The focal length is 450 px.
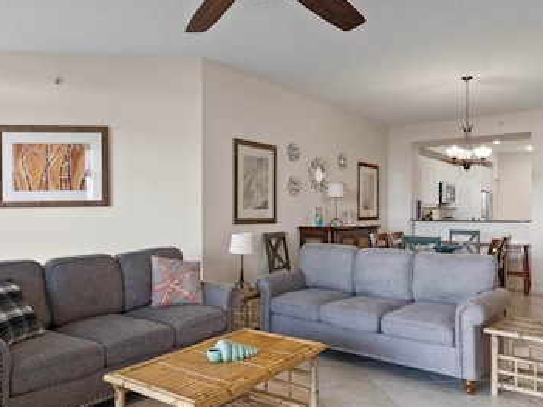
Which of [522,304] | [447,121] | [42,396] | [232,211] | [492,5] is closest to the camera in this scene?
[42,396]

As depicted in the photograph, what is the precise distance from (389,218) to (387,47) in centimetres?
434

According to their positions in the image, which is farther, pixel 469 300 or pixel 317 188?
pixel 317 188

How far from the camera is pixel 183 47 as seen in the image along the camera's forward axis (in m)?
4.04

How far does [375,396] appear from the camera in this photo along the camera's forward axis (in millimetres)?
3018

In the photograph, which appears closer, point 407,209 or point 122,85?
point 122,85

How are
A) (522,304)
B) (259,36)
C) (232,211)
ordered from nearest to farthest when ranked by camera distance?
(259,36)
(232,211)
(522,304)

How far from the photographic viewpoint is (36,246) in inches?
163

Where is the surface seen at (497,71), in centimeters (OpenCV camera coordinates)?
(232, -135, 465)

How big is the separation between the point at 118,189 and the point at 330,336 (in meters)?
2.37

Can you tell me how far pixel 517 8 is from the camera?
10.3ft

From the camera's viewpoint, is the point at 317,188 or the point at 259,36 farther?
the point at 317,188

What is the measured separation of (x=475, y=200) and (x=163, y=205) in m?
7.87

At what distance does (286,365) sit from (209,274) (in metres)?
2.26

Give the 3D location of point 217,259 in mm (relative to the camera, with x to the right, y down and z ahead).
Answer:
(-553, 568, 4601)

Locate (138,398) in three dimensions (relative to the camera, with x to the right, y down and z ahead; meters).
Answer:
(-0.88, 1.29, 2.98)

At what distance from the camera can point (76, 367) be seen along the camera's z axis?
2525 millimetres

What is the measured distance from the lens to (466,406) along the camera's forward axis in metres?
2.89

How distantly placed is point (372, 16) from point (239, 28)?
104 cm

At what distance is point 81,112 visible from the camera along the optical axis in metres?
4.21

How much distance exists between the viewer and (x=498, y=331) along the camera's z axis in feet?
9.84

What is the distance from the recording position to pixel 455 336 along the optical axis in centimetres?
310

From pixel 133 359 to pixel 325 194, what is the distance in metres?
3.91
